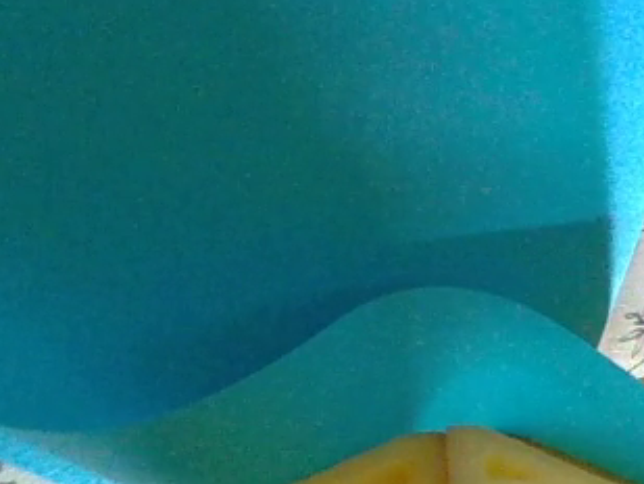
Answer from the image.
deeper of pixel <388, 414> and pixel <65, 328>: Pixel <388, 414>
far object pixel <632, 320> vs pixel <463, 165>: Pixel <632, 320>
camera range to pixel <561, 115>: 9.5 cm
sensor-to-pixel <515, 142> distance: 9.3 cm
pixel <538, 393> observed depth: 10.0 cm
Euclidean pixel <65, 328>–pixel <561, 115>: 5.9 cm
